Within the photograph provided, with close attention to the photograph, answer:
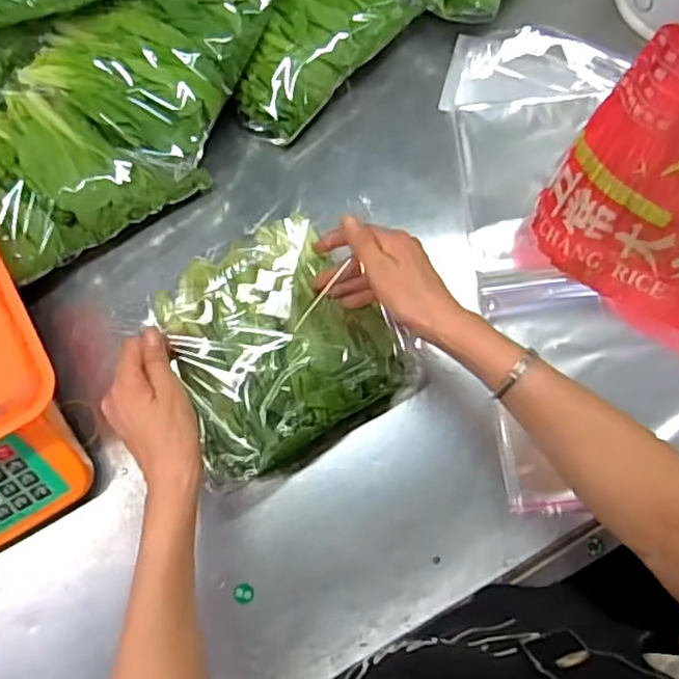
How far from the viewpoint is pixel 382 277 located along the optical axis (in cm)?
51.7

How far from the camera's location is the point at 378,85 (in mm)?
705

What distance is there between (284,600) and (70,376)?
284 millimetres

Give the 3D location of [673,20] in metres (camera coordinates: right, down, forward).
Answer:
(0.336, -0.321, 0.668)

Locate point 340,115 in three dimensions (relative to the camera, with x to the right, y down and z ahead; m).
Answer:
(0.001, -0.231, 0.690)

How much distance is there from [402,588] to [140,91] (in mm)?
480

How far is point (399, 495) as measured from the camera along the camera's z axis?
589mm

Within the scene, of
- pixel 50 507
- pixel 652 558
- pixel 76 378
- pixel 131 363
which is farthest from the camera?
pixel 76 378

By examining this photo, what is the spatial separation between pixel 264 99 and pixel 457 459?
0.379 metres

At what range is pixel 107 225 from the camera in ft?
1.996

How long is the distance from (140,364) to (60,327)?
0.571ft

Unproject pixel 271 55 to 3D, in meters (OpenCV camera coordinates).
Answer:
(-0.064, -0.269, 0.634)

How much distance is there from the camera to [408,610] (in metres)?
0.565

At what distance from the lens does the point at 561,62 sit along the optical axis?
699mm

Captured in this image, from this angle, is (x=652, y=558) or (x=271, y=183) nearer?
(x=652, y=558)

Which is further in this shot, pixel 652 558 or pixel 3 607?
pixel 3 607

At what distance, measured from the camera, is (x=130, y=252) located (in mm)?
663

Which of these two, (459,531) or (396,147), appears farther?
(396,147)

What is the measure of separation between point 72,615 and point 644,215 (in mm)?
637

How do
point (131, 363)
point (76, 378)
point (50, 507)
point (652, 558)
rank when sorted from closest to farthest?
point (652, 558) < point (131, 363) < point (50, 507) < point (76, 378)

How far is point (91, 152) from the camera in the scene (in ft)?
1.935

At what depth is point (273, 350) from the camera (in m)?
0.532

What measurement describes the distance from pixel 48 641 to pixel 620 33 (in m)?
0.811
